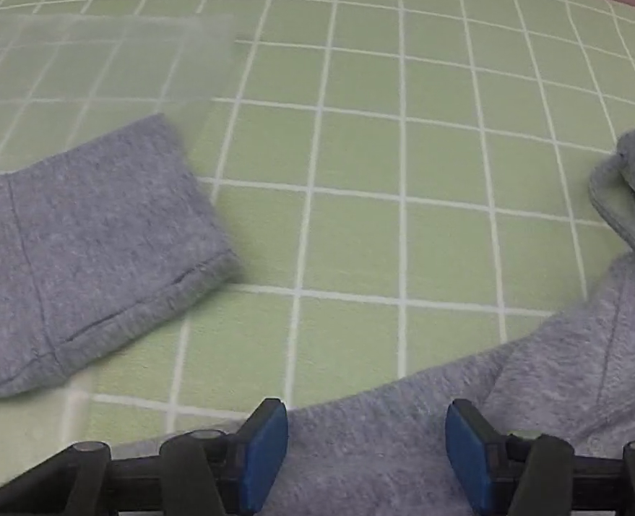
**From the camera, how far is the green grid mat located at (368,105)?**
0.249 metres.

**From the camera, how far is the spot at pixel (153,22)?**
0.277 metres.

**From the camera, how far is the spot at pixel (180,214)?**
0.197 metres.

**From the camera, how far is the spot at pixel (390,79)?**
0.260 metres.

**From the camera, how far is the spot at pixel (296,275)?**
0.202 metres.

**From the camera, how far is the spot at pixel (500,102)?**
0.257 metres.

